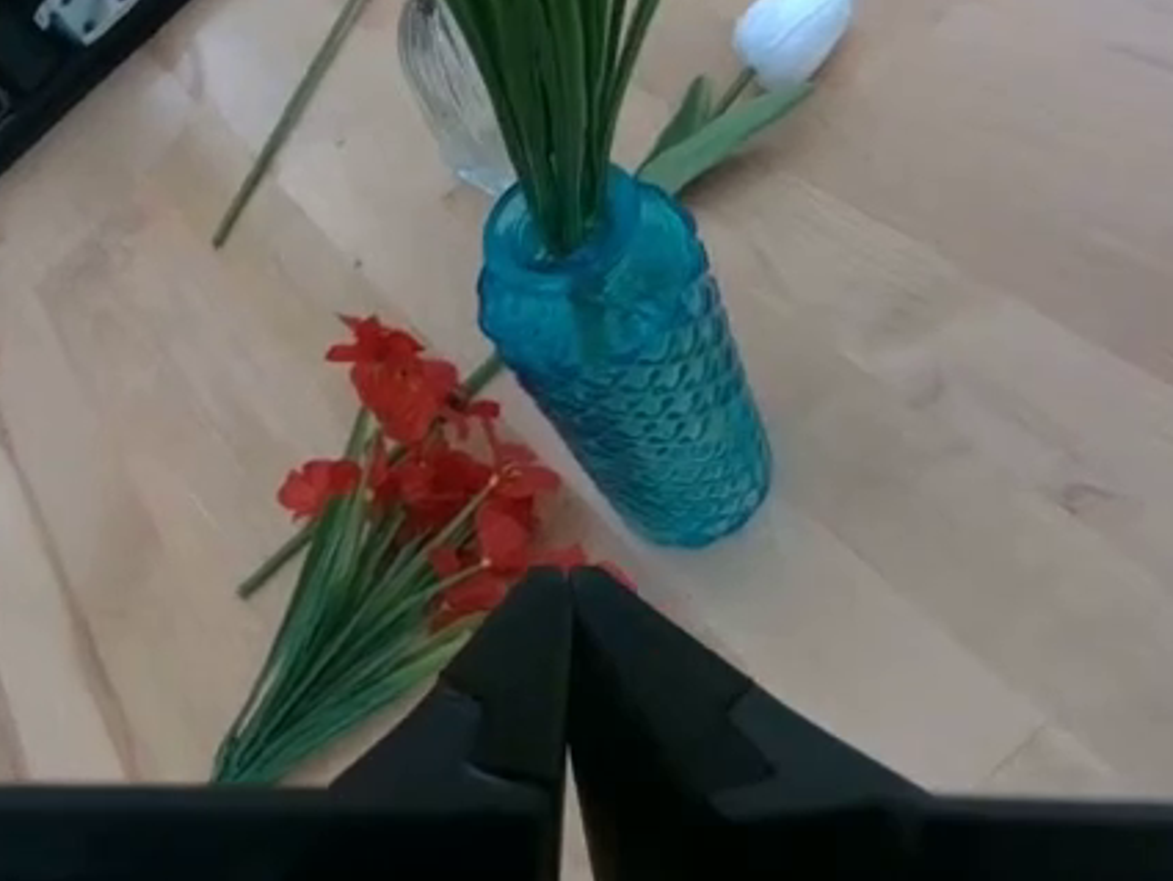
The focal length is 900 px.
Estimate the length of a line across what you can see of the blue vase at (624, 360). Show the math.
Actual size ≈ 4.9 cm
Edge pixels: (531, 394), (726, 324)
Size in the image = sqrt((726 - 531)^2 + (394 - 324)^2) = 207 px
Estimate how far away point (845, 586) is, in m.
0.263
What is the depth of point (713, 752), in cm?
6.3
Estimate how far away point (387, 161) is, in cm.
42.9
